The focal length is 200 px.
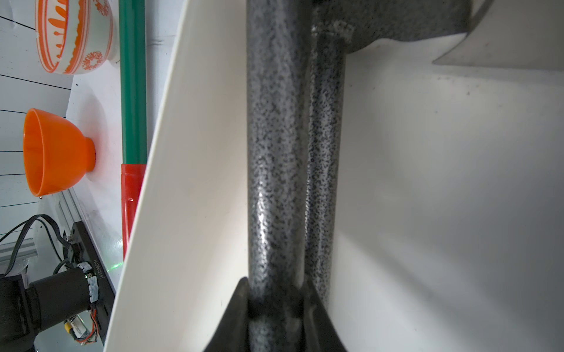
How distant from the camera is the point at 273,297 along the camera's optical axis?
2.59 inches

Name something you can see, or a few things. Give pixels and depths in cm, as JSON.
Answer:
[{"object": "small hoe", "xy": [275, 153], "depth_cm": 6.1}]

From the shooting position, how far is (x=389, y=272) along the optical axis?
10.8 cm

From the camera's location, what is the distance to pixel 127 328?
11.9 centimetres

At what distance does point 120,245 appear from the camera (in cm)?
26.3

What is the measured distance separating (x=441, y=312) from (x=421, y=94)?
10.2cm

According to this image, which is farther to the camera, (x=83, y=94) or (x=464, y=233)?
(x=83, y=94)

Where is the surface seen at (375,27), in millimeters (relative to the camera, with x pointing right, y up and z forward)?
(42, 58, 82)

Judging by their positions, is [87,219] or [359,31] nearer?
[359,31]

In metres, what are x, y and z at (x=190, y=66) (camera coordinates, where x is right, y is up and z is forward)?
(-0.035, 0.042, 0.081)

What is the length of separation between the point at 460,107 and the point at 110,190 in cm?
36.6

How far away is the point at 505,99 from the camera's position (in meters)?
0.084

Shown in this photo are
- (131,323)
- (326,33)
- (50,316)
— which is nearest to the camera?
(326,33)

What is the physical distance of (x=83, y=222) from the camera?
32.9 centimetres

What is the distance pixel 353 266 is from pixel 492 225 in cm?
6.5

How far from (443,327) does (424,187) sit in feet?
0.212

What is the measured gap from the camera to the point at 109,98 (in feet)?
0.880

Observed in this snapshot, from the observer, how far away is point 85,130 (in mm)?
312
